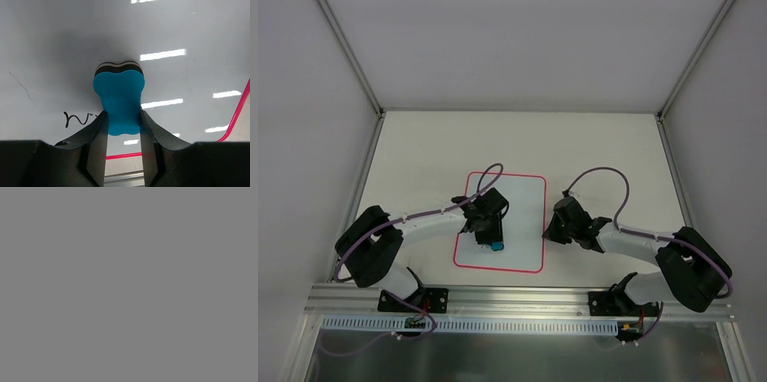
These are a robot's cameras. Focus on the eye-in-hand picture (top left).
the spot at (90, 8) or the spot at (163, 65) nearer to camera The spot at (90, 8).
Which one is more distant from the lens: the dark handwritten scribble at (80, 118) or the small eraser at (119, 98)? The dark handwritten scribble.
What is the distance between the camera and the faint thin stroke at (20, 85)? 13.3 centimeters.
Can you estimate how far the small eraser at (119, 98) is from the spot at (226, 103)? 11.1 centimeters.
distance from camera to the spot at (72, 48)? 11.6 centimeters.
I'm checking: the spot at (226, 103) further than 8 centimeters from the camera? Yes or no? Yes.
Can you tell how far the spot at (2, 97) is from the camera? 14.0 centimeters.
